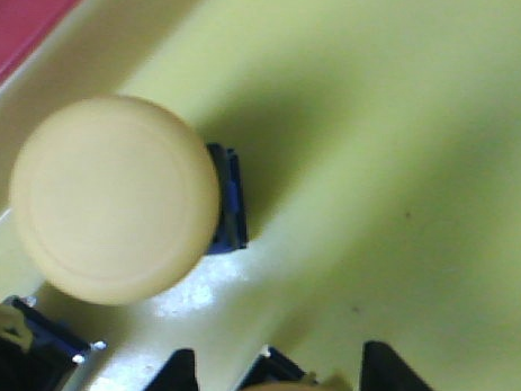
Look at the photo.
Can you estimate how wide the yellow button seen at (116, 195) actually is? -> roughly 3.7 cm
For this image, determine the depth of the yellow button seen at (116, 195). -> That's 10.1 cm.
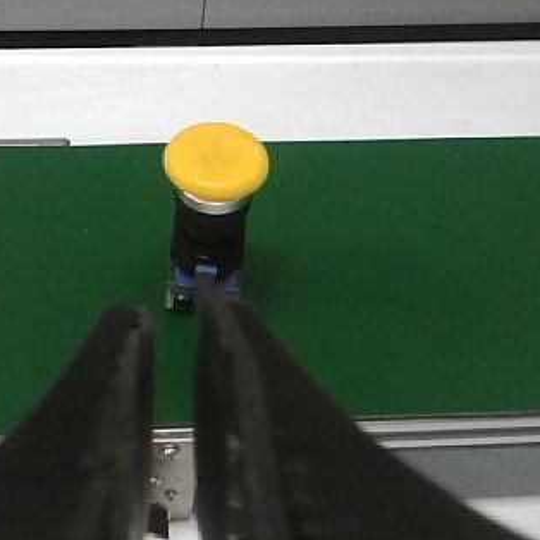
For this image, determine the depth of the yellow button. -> That's 29.1 cm.
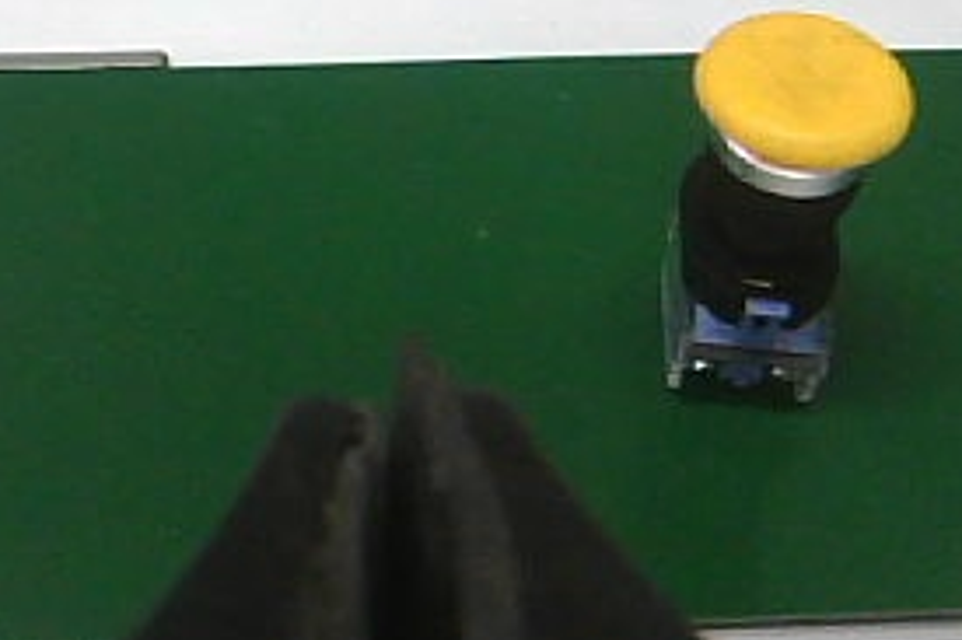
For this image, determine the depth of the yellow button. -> That's 29.6 cm.
